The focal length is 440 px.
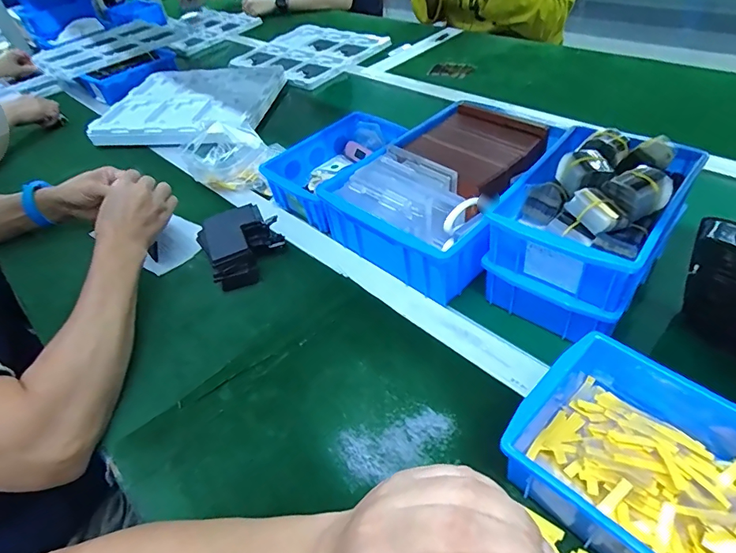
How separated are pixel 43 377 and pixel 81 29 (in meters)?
1.38

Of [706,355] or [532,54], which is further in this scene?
[532,54]

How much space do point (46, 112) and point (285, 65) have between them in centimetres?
52.6

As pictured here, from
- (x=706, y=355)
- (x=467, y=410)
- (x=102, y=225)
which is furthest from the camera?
(x=102, y=225)

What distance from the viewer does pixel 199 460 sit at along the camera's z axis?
0.39 m

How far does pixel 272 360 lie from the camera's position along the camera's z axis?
46.1 cm

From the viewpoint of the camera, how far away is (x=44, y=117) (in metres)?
0.96

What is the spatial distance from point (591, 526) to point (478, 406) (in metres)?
0.12

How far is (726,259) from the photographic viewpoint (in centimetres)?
29.2

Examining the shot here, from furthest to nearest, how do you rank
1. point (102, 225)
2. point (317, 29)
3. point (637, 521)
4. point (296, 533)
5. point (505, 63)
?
point (317, 29), point (505, 63), point (102, 225), point (637, 521), point (296, 533)

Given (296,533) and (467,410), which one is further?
(467,410)

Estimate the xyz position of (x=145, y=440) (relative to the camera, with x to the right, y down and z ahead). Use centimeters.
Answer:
(-20.6, 15.2, 41.1)

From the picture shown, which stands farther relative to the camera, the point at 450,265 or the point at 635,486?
the point at 450,265

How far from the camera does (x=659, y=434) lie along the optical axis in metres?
0.34

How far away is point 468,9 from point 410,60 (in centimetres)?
40.9

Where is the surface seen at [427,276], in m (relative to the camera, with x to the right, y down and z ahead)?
(0.064, 0.000, 0.477)

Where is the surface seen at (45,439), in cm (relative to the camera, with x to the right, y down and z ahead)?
(-26.5, 13.4, 36.5)

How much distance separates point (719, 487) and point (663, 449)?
1.50 inches

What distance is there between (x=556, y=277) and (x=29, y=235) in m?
0.75

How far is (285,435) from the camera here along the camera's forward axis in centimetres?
40.3

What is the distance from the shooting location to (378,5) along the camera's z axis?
1.77 metres

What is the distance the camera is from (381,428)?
0.40m

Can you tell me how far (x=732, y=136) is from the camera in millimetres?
700
